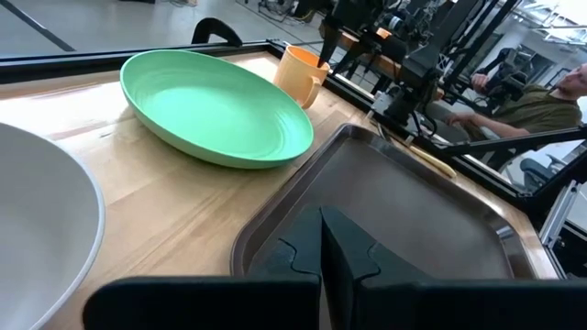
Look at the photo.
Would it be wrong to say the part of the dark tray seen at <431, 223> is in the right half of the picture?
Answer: no
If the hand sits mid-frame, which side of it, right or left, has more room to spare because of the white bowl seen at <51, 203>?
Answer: right
